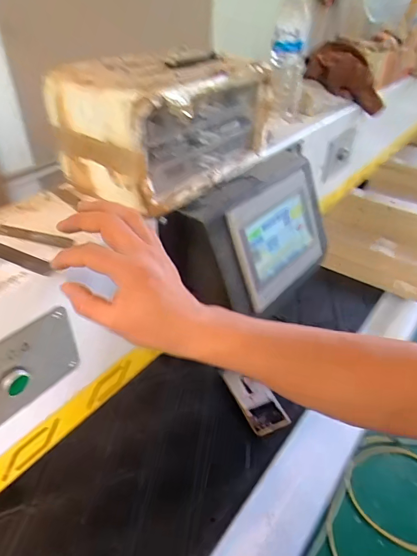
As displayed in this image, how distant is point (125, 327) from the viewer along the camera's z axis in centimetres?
34.4

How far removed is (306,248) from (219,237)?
20.8 cm

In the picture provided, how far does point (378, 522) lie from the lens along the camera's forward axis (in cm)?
149.5

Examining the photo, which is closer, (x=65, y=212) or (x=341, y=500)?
(x=65, y=212)

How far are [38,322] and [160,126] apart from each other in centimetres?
24.8

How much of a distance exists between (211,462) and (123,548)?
20.3 centimetres

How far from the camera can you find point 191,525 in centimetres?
63.9

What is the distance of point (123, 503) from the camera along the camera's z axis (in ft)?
2.164

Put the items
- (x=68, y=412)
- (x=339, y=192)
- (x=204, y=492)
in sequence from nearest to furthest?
1. (x=68, y=412)
2. (x=204, y=492)
3. (x=339, y=192)

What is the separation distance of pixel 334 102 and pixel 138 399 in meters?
0.765

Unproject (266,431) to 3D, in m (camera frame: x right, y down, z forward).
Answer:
(0.112, 0.297, 0.760)

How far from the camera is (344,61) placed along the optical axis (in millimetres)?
890

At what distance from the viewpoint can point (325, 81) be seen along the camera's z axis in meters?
0.884

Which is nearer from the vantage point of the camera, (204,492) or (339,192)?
(204,492)

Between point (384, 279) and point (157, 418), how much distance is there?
76.6 cm

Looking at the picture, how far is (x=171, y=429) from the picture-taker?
2.537 feet

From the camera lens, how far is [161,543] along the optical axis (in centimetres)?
60.9

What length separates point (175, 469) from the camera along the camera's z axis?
719 millimetres

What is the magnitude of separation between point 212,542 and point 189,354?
431 millimetres

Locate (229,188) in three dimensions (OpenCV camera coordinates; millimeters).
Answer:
(29, -126, 551)

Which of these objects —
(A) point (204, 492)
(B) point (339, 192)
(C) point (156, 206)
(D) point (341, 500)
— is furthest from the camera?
(D) point (341, 500)

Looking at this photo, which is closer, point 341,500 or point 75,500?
point 75,500

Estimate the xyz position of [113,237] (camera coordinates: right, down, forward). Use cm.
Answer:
(-8.4, -3.6, 34.8)
